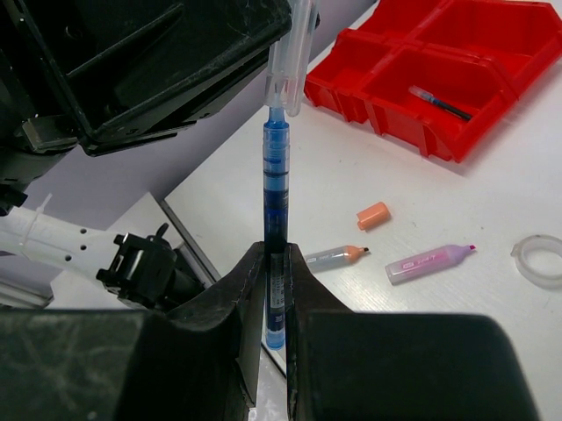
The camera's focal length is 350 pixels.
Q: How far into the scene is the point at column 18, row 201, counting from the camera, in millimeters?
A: The point at column 18, row 201 sits about 245 mm away.
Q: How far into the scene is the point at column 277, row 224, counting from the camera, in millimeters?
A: The point at column 277, row 224 sits about 137 mm away.
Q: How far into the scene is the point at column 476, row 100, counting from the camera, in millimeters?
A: The point at column 476, row 100 sits about 486 mm away.
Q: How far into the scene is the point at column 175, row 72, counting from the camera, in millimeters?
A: The point at column 175, row 72 sits about 115 mm away.
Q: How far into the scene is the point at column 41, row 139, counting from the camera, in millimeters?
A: The point at column 41, row 139 sits about 119 mm away.
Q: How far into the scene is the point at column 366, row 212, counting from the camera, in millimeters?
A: The point at column 366, row 212 sits about 465 mm away.
